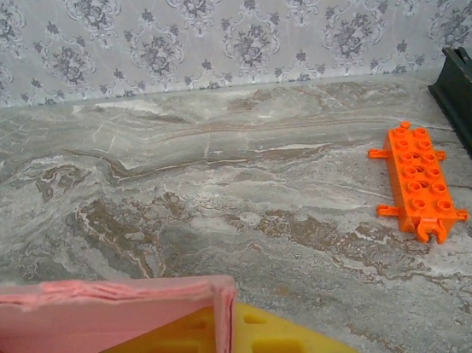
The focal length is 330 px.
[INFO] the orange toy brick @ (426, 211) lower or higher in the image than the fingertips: higher
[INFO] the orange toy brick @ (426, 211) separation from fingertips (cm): 19.6
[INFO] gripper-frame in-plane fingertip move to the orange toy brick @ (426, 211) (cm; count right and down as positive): (14.1, 3.4)
